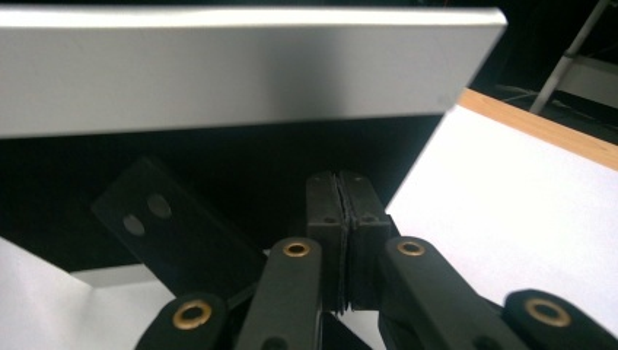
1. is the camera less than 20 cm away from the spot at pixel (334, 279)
Yep.
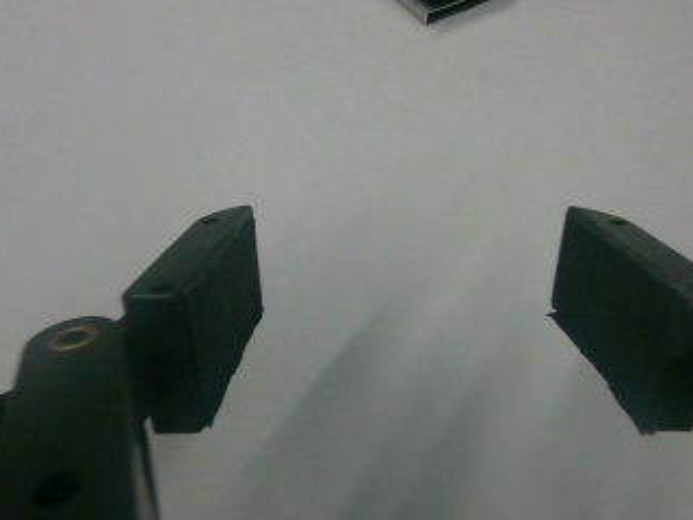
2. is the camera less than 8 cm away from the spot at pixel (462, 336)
Nope.
